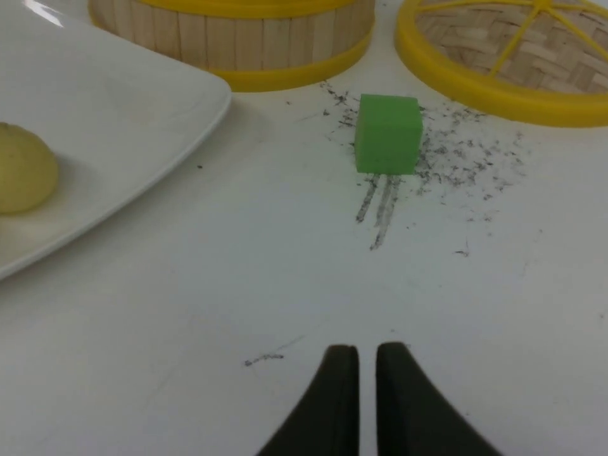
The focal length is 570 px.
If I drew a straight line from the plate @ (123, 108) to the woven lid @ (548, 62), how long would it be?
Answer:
29.1 centimeters
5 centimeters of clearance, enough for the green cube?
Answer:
yep
